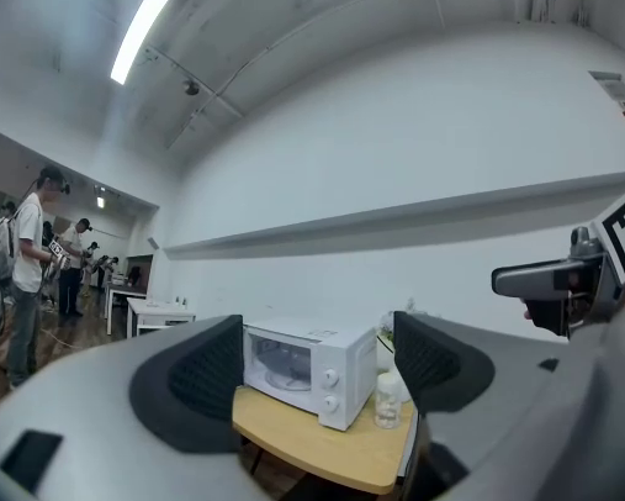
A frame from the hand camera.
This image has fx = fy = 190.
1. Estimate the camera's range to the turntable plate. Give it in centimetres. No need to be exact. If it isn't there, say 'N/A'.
approximately 65 cm
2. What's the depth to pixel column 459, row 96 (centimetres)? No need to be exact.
approximately 62 cm
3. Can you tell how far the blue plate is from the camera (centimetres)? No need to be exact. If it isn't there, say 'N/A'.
N/A
